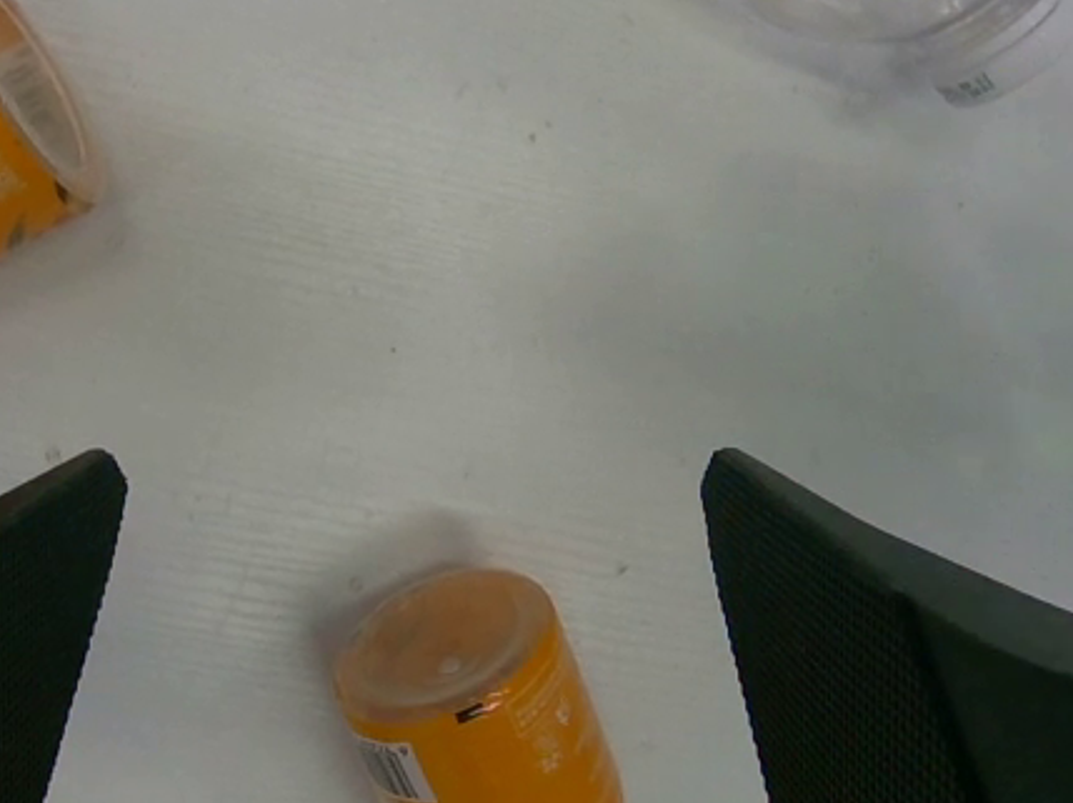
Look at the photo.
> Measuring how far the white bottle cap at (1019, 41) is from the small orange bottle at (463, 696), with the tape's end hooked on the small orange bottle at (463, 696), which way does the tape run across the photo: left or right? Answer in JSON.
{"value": "right"}
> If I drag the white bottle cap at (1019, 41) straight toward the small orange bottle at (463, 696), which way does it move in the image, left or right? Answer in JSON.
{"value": "left"}
